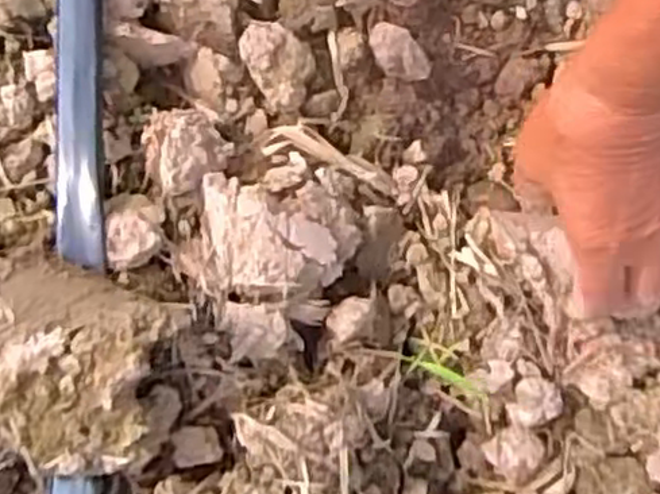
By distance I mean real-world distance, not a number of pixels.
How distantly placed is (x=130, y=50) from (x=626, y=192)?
25.4 cm

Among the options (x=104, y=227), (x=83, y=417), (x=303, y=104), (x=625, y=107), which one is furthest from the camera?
(x=303, y=104)

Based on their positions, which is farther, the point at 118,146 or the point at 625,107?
the point at 118,146

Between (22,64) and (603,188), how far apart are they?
294 millimetres

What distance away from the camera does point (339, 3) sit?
48.8cm

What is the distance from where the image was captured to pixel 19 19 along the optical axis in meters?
0.468

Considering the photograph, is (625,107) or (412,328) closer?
(625,107)

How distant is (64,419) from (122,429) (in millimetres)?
25

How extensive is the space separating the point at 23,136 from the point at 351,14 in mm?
186

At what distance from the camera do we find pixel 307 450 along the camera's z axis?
15.88 inches

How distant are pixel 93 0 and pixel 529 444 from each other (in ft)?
1.007

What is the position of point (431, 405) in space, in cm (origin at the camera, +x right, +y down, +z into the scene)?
(5.1, 8.1, 46.7)

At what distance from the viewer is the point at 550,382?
459 millimetres

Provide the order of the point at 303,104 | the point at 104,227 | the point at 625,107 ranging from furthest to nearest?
the point at 303,104
the point at 104,227
the point at 625,107

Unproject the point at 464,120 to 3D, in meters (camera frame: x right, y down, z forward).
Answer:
(0.077, -0.072, 0.519)

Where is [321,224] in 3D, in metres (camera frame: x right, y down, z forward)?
(-0.004, -0.011, 0.436)

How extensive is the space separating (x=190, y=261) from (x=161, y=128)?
2.61 inches

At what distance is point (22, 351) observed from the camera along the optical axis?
38.5 cm

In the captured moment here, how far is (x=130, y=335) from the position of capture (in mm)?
386

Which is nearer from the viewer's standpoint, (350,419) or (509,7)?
(350,419)

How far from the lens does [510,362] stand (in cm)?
46.1

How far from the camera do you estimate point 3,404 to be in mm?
387

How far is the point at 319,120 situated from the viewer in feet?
1.585
